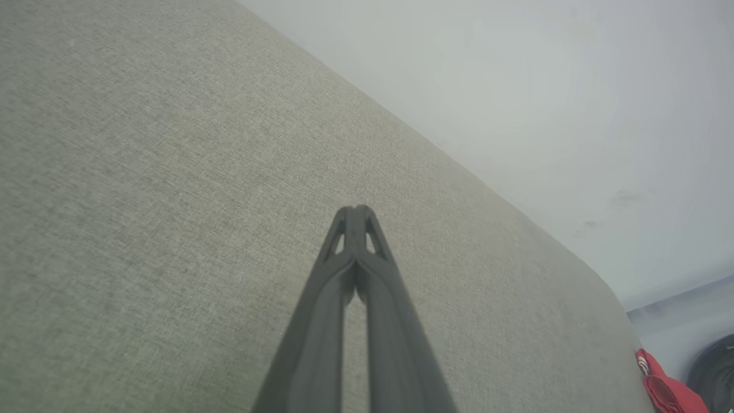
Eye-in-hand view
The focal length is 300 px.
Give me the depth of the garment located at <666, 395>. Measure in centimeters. Somewhere near 39.2 centimeters.
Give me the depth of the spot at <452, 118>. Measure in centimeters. Somewhere near 63.7 centimeters.
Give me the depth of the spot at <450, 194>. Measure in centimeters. Somewhere near 37.2 centimeters.
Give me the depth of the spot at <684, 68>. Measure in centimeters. Somewhere near 51.4 centimeters.
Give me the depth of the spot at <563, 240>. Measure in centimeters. Somewhere near 82.9 centimeters.
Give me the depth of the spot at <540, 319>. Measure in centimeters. Somewhere near 32.2 centimeters.
